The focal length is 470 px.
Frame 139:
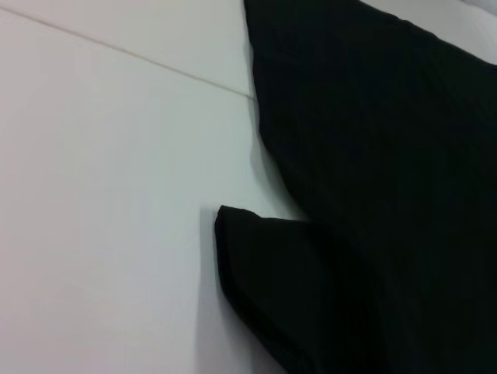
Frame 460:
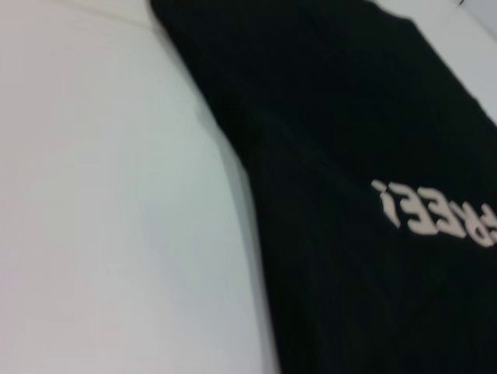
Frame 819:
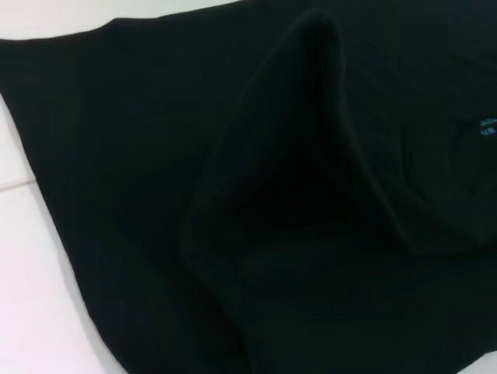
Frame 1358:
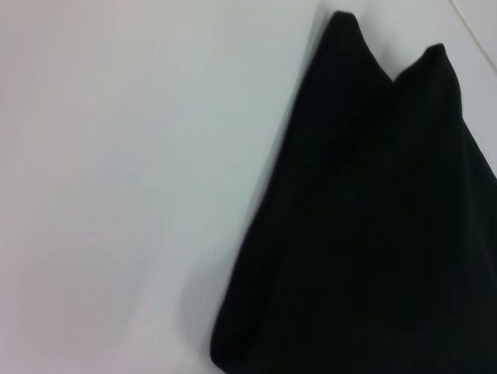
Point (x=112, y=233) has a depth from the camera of 17 centimeters.
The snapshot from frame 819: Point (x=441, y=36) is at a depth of 44 centimeters.
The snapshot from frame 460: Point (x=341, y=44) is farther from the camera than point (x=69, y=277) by 37 centimeters.
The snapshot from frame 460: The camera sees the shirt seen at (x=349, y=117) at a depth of 47 centimeters.
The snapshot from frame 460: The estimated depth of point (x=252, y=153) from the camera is 34 centimeters.
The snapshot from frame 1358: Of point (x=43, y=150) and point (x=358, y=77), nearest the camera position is point (x=43, y=150).
